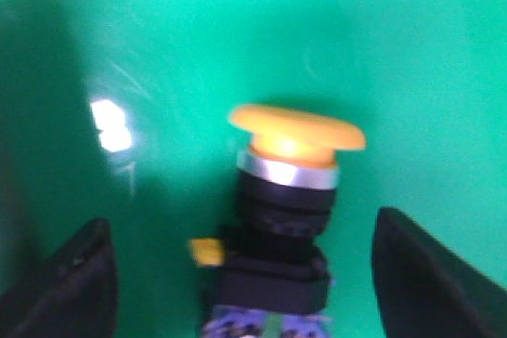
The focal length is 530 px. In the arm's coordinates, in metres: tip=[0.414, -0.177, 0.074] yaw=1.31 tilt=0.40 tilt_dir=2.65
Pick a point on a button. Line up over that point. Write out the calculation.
Button: pixel (285, 220)
Spot straight below the gripper: (241, 229)
Error right in the image ≈ 0.012 m
Error up in the image ≈ 0.003 m
Image right, in the arm's axes = (cos(yaw), sin(yaw)) = (cos(1.31), sin(1.31)) = (0.258, 0.966)
Image up, in the arm's axes = (-sin(yaw), cos(yaw)) = (-0.966, 0.258)
Move = error right × image right + error up × image up = 0.012 × (0.258, 0.966) + 0.003 × (-0.966, 0.258) = (0.000, 0.012) m
Goal = tip + move = (0.414, -0.177) + (0.000, 0.012) = (0.414, -0.165) m
Length of the move = √(0.000² + 0.012²) = 0.012 m
Lined up before the move (within 0.02 m)? 0.012 < 0.02, so yes
